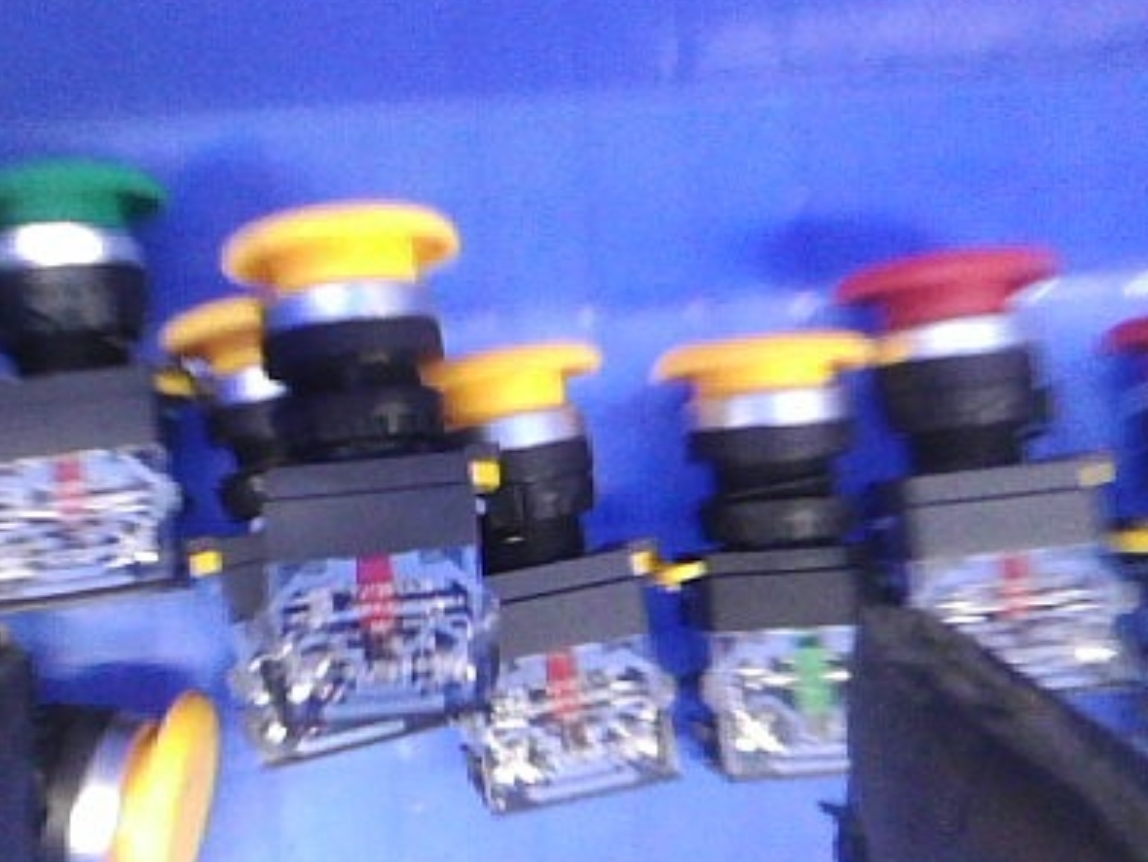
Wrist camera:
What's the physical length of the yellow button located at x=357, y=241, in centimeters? 3.7
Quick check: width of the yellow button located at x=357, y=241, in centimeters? 1.2
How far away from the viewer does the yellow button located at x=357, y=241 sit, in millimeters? 222
